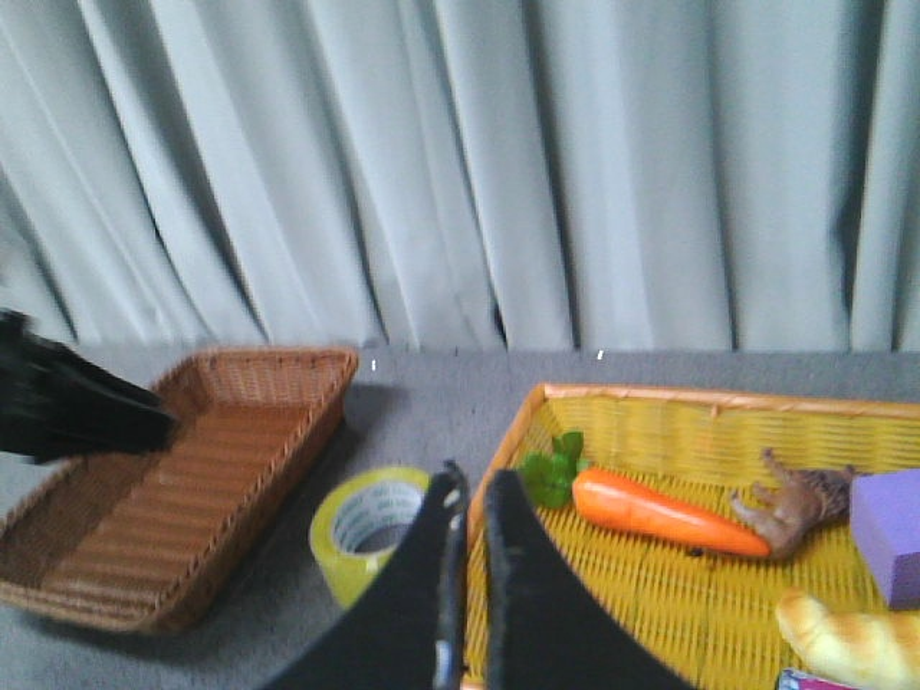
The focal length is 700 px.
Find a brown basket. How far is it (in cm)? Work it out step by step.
Pixel: (125, 542)
Endpoints: (48, 615), (347, 349)
Apparent span = √((347 − 48)² + (615 − 349)²) = 400 px
Physical span ≈ 33.6 cm
Depth = focal length × physical span / apparent span = 700 × 33.6 / 400 = 58.8 cm
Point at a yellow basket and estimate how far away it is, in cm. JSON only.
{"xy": [700, 611], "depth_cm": 46.3}
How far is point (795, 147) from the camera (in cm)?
59.6
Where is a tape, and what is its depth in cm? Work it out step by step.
Pixel: (381, 499)
Endpoints: (325, 580), (394, 465)
Apparent span = √((394 − 325)² + (580 − 465)²) = 134 px
Physical span ≈ 11.4 cm
Depth = focal length × physical span / apparent span = 700 × 11.4 / 134 = 59.6 cm
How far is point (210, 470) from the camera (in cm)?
70.5
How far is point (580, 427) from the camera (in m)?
0.600
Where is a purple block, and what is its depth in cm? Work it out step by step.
Pixel: (886, 499)
Endpoints: (885, 475), (885, 600)
Apparent span = 600 − 475 = 125 px
Physical span ≈ 7.6 cm
Depth = focal length × physical span / apparent span = 700 × 7.6 / 125 = 42.6 cm
